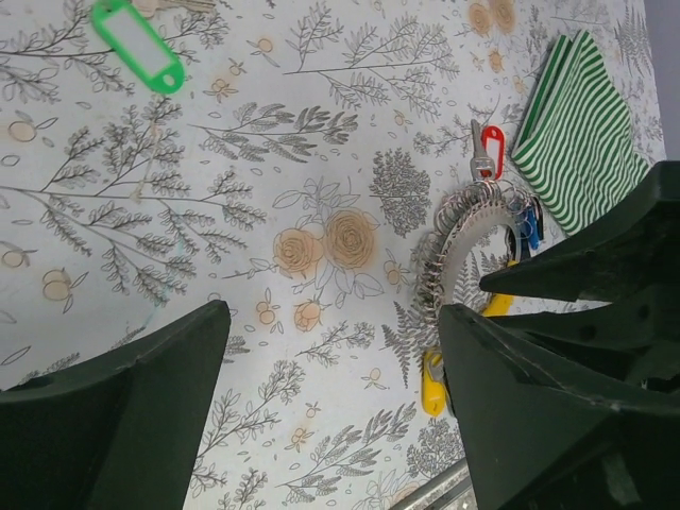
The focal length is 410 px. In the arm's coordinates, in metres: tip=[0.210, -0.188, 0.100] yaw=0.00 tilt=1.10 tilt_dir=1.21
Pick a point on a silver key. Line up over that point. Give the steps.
Silver key: pixel (482, 167)
Going straight down, the gripper lands at: (237, 310)
Gap right in the picture ≈ 0.207 m
Gap up in the picture ≈ 0.119 m
Picture right, in the arm's axes = (cos(yaw), sin(yaw)) = (cos(0.00), sin(0.00)) = (1.000, 0.000)
Picture up, in the arm's axes = (-sin(yaw), cos(yaw)) = (0.000, 1.000)
Move = gap right * picture right + gap up * picture up = 0.207 * (1.000, 0.000) + 0.119 * (0.000, 1.000) = (0.207, 0.119) m
New position = tip + move = (0.210, -0.188) + (0.207, 0.119) = (0.417, -0.069) m
Distance to move = sqrt(0.207^2 + 0.119^2) = 0.239 m
Lined up to begin with (within 0.02 m)? 0.239 >= 0.02, so no
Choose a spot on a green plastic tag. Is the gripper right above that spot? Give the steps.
Green plastic tag: pixel (119, 23)
Going straight down, the gripper lands at: (237, 310)
Gap right in the picture ≈ -0.067 m
Gap up in the picture ≈ 0.136 m
Picture right, in the arm's axes = (cos(yaw), sin(yaw)) = (cos(0.00), sin(0.00)) = (1.000, 0.000)
Picture up, in the arm's axes = (-sin(yaw), cos(yaw)) = (0.000, 1.000)
Move = gap right * picture right + gap up * picture up = -0.067 * (1.000, 0.000) + 0.136 * (0.000, 1.000) = (-0.067, 0.136) m
New position = tip + move = (0.210, -0.188) + (-0.067, 0.136) = (0.143, -0.052) m
Distance to move = sqrt((-0.067)^2 + 0.136^2) = 0.152 m
Lined up (within 0.02 m)? 0.152 >= 0.02, so no
